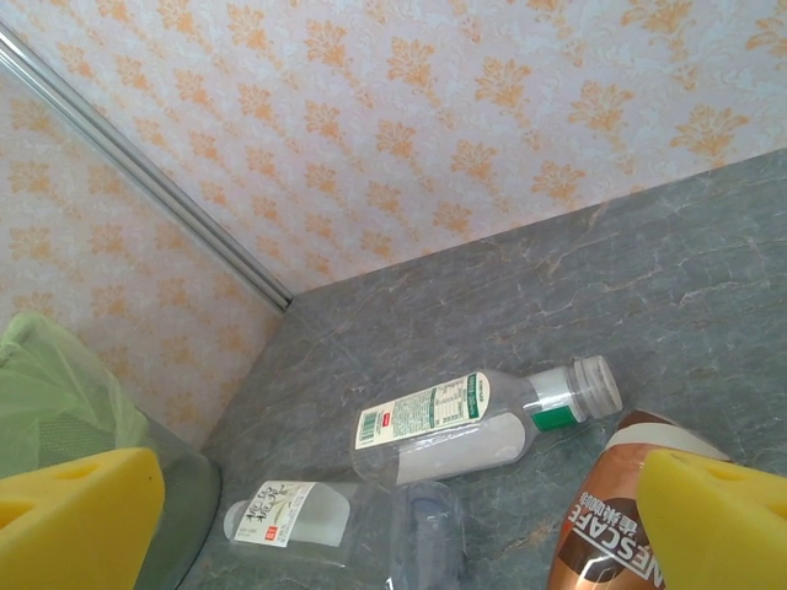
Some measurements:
- Distance and direction, both horizontal and vertical, from the gripper's aim to the white label at pixel x=290, y=516? Give it in centimetres. Number only. Count right and down as positive.
= -8.9, 26.7
- Tell me the end-effector-frame translation to the brown bottle at pixel x=615, y=535. Give it in centimetres. Number only. Positive means right and down and forward.
= 10.6, 13.7, 8.9
- Relative to where the hand is now, is the white-green bottle at pixel x=449, y=424 left or right?
= right
- how much further does the gripper need to advance to be level with the white-green bottle at pixel x=449, y=424
Give it in centimetres. Number only.
= 19.7
